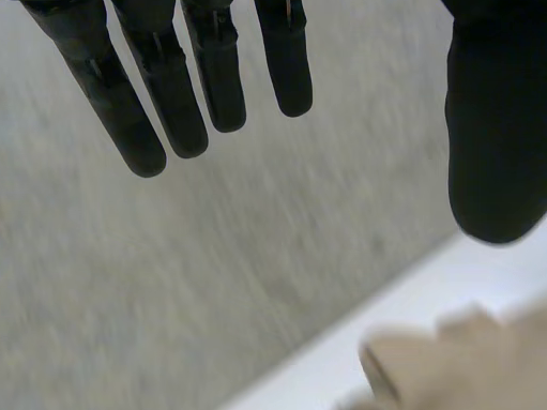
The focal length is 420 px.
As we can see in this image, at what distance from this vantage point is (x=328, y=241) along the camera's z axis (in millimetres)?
686

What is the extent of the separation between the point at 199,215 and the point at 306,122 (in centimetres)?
23.2

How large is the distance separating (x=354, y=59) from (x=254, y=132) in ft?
0.743

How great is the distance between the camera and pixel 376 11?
0.748 m

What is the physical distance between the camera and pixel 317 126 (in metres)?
0.699

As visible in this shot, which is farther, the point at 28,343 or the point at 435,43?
the point at 435,43

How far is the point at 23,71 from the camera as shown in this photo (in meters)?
0.593

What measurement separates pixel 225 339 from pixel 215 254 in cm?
13.0

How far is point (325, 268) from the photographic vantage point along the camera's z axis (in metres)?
0.680

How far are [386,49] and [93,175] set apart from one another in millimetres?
533

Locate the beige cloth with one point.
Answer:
(517, 383)

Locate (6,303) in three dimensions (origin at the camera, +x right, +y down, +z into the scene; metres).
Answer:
(-0.355, 0.132, 0.561)

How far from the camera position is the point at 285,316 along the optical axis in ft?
2.153

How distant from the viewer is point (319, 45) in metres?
0.713

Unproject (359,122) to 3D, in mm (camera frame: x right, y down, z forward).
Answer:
(147, -141, 719)

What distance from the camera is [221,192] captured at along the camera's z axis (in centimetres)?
64.8
